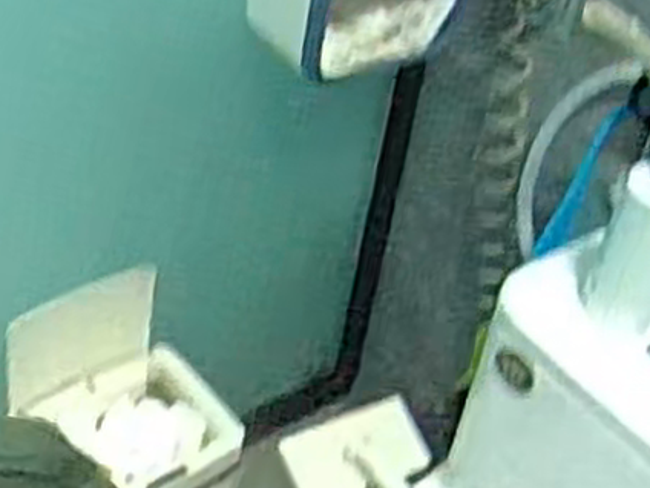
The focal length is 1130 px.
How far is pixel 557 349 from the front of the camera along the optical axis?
1.135m

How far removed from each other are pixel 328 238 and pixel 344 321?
0.697 ft

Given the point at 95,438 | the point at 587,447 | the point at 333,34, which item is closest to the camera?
the point at 587,447

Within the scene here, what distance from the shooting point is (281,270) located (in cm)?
168.4

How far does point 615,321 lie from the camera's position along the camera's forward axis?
3.608 feet

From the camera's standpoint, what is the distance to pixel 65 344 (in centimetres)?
141.4

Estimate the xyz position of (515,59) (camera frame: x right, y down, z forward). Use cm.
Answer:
(23.4, -22.8, 141.2)

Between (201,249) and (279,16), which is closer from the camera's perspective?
(279,16)

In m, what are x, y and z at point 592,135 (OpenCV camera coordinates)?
(0.301, -0.123, 1.308)

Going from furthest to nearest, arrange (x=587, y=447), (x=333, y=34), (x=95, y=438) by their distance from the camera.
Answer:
(x=95, y=438)
(x=333, y=34)
(x=587, y=447)

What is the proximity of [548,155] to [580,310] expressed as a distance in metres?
0.317

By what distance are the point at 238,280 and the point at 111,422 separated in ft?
0.971

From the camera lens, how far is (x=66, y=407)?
1.433m

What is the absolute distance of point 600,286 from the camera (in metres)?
1.098

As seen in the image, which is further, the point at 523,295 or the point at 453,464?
the point at 453,464

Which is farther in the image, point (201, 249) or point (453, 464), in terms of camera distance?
point (201, 249)

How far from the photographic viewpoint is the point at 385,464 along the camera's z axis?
1272 mm

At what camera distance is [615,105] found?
1.272 m

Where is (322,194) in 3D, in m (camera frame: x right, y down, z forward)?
(-0.004, -0.072, 1.638)

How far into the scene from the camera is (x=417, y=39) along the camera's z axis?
1.371 m

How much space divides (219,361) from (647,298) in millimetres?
763

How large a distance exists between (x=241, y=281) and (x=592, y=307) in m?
0.647

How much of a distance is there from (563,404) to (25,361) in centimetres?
64.6
